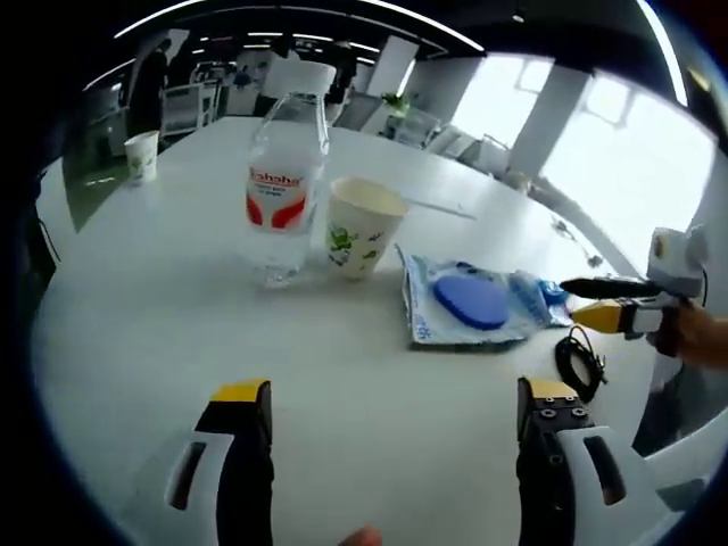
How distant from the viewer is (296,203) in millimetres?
144

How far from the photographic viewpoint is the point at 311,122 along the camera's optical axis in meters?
0.118

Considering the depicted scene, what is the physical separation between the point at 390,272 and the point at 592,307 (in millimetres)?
206

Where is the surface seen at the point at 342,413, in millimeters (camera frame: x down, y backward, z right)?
(89, -142, -29)

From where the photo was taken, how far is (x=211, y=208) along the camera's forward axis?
0.236 meters

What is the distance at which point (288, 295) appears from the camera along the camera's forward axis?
0.196 m

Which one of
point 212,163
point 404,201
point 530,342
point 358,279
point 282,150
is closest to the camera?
point 282,150

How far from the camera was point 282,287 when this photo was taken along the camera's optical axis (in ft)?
0.654

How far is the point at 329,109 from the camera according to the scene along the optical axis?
2.002 m

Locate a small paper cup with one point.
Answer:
(140, 156)

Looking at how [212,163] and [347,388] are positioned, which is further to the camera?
[212,163]

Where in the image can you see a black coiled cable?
(580,362)

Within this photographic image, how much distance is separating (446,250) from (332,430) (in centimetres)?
27.9

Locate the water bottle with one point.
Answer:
[284, 188]

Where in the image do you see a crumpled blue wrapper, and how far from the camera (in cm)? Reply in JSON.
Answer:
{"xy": [535, 298], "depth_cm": 29.0}

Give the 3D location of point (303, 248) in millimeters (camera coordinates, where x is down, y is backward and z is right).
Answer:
(-26, -186, -68)

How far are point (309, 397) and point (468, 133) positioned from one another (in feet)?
14.035

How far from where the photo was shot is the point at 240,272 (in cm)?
19.2

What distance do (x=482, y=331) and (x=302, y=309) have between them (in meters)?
0.177

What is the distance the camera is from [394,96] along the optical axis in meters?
2.710

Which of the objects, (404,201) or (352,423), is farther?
(404,201)
